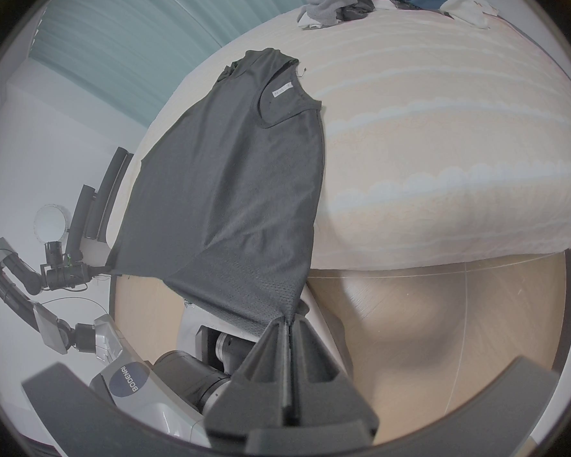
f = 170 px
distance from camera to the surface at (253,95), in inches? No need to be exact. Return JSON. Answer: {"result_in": 9}
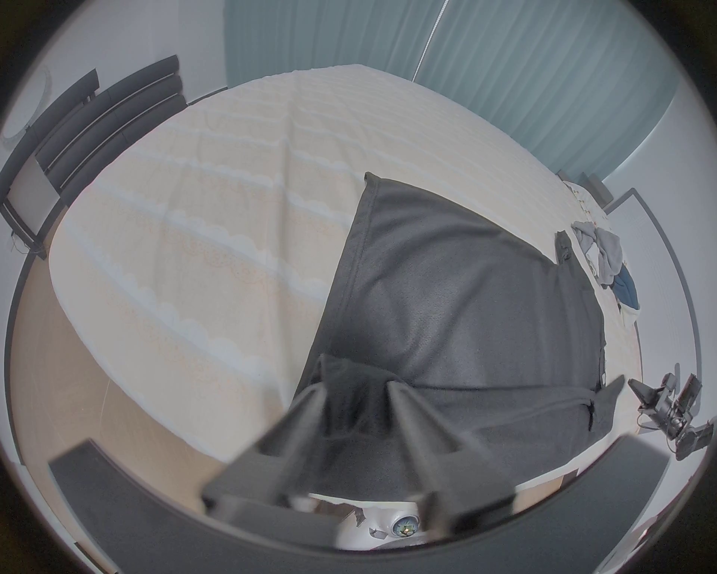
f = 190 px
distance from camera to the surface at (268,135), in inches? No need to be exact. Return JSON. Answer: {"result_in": 8}
